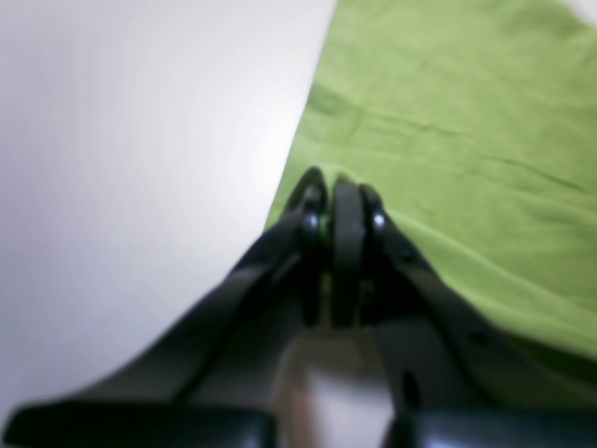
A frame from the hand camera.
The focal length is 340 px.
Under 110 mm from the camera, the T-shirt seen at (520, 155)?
nope

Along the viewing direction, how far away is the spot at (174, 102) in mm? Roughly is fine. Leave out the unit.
216

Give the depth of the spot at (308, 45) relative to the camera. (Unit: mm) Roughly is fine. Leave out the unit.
238

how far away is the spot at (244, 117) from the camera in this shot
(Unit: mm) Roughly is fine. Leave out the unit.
216

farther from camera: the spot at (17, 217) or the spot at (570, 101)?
spot at (570, 101)

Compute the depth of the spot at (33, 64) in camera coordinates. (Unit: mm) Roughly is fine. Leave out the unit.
219

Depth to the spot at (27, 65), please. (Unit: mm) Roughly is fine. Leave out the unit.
218

